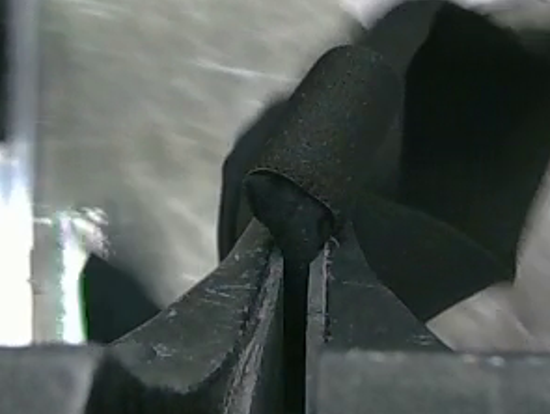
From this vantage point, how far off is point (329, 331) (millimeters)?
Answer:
84 millimetres.
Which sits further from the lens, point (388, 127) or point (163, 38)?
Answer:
Point (163, 38).
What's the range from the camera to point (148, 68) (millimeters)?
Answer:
555 millimetres.
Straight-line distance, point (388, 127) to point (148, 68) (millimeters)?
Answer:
448 millimetres.
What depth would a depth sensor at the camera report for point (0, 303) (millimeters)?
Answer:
491 millimetres.
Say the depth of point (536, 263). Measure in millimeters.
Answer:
503 millimetres.
